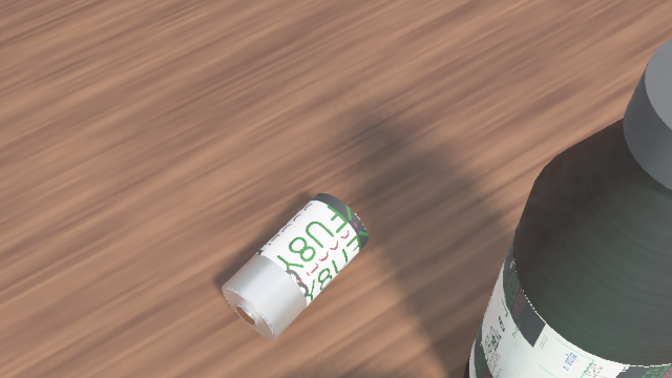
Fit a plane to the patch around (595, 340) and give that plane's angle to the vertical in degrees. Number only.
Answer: 0
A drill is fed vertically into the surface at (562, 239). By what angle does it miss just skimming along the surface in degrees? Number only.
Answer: 23
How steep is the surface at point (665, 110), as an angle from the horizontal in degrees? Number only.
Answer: 0
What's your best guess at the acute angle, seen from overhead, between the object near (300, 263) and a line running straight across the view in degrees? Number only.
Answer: 49
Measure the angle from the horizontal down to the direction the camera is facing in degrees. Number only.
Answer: 57
